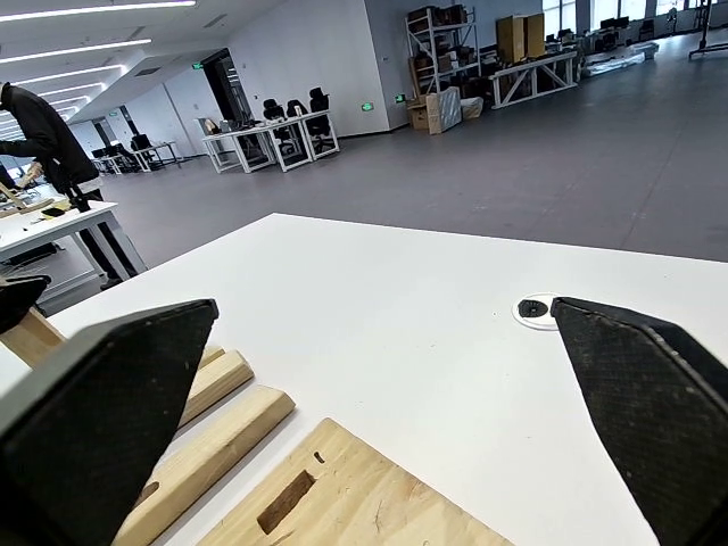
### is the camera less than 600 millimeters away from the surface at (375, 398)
yep

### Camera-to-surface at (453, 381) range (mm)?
277 millimeters

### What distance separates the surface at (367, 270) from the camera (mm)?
479 millimeters

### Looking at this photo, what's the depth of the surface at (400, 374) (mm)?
297 millimeters

